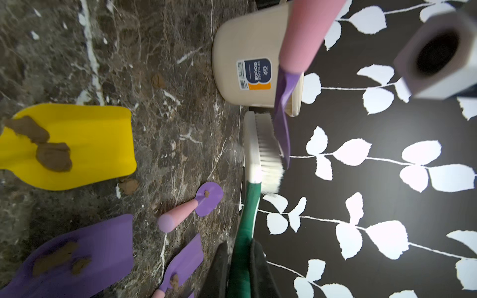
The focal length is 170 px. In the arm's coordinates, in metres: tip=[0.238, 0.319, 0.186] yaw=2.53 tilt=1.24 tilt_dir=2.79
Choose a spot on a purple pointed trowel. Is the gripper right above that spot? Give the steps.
Purple pointed trowel: at (187, 260)
Spot straight below the gripper: (60, 196)
Error right in the picture ≈ 0.154 m
Error up in the picture ≈ -0.193 m
Picture right, in the arm's axes = (cos(yaw), sin(yaw)) = (cos(2.53), sin(2.53)) = (-0.819, 0.574)
Picture up, in the arm's axes = (-sin(yaw), cos(yaw)) = (-0.574, -0.819)
Move = error right × picture right + error up × picture up = 0.154 × (-0.819, 0.574) + (-0.193) × (-0.574, -0.819) = (-0.015, 0.246) m
New position = tip + move = (0.238, 0.319) + (-0.015, 0.246) = (0.223, 0.565) m
Distance to move = √((-0.015)² + 0.246²) = 0.246 m
Lined up (within 0.02 m)? 0.246 ≥ 0.02, so no
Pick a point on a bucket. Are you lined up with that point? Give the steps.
Bucket: at (249, 36)
Spot straight below the gripper: (60, 196)
Error right in the picture ≈ 0.250 m
Error up in the picture ≈ 0.199 m
Picture right, in the arm's axes = (cos(yaw), sin(yaw)) = (cos(2.53), sin(2.53)) = (-0.819, 0.574)
Picture up, in the arm's axes = (-sin(yaw), cos(yaw)) = (-0.574, -0.819)
Move = error right × picture right + error up × picture up = 0.250 × (-0.819, 0.574) + 0.199 × (-0.574, -0.819) = (-0.319, -0.019) m
New position = tip + move = (0.238, 0.319) + (-0.319, -0.019) = (-0.081, 0.300) m
Distance to move = √((-0.319)² + (-0.019)²) = 0.320 m
Lined up (within 0.02 m)? 0.320 ≥ 0.02, so no
